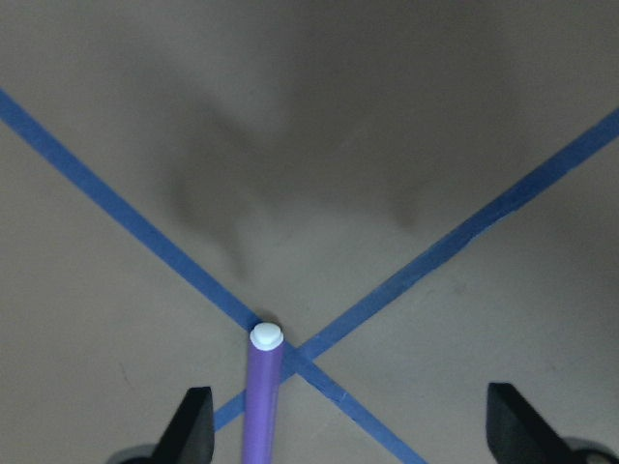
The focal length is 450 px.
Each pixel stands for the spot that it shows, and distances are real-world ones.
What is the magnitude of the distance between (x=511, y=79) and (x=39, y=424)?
11.20 inches

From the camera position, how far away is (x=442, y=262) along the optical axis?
19.6 centimetres

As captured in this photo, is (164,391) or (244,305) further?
(164,391)

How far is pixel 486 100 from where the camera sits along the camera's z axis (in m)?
0.170

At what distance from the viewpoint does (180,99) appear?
0.567 feet

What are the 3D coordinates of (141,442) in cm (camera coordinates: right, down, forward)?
(-9.3, 11.3, 24.3)

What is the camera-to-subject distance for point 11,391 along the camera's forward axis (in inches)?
9.19

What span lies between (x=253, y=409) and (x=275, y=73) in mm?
153

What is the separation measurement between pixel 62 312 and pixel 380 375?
0.511 ft

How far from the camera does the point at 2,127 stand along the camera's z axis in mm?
179

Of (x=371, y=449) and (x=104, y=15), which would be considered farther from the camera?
(x=371, y=449)

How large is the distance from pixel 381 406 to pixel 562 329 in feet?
0.309

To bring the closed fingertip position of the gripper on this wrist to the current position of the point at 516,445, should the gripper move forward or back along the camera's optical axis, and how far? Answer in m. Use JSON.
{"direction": "back", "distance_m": 0.036}

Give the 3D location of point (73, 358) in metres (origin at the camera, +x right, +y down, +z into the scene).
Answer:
(-0.118, 0.062, 0.223)

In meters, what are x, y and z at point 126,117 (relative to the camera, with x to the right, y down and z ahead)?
(-0.073, -0.046, 0.176)

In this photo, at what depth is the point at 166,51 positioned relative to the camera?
6.55 inches

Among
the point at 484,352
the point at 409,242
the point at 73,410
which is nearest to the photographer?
the point at 409,242

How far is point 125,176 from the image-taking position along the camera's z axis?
185mm

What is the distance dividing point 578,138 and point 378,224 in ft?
0.275

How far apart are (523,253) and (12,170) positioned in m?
0.219

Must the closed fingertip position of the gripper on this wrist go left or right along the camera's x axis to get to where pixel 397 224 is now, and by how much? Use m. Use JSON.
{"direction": "right", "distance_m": 0.023}

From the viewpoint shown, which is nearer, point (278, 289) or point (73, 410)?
point (278, 289)

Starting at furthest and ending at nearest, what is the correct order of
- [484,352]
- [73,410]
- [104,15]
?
[73,410], [484,352], [104,15]

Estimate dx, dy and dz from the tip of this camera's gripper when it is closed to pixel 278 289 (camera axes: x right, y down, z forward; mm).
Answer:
(-28, -32, 43)

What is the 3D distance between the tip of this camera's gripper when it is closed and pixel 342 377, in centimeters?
6.4

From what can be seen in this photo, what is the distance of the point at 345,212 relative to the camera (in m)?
0.188

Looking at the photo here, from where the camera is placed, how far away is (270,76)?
0.169 metres
